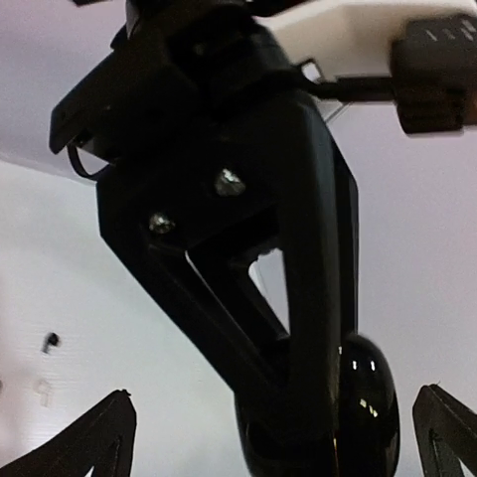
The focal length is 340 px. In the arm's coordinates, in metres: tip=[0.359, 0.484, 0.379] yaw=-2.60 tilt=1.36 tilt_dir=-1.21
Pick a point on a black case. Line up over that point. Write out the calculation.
Black case: at (367, 407)
Spot straight below the gripper: (274, 412)
Offset right in the image ≈ 0.004 m
Offset up in the image ≈ -0.008 m
Image right, in the arm's axes = (cos(yaw), sin(yaw)) = (cos(-2.60), sin(-2.60)) = (-0.857, -0.516)
Image up, in the arm's axes = (-sin(yaw), cos(yaw)) = (0.516, -0.857)
Move = offset right · image right + offset up · image up = 0.004 · (-0.857, -0.516) + (-0.008) · (0.516, -0.857) = (-0.008, 0.005) m
Target = tip + move = (0.359, 0.484) + (-0.008, 0.005) = (0.351, 0.489) m
Distance to move = √((-0.008)² + 0.005²) = 0.009 m
Lined up before moving (within 0.02 m)? 0.009 < 0.02, so yes
